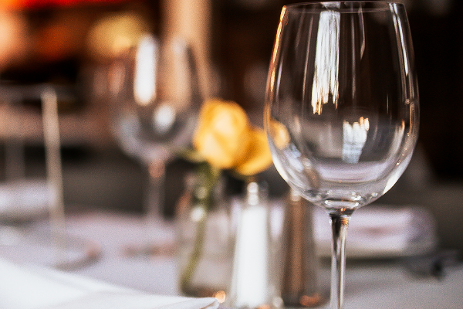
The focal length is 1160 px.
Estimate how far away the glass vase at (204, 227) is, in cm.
100.8
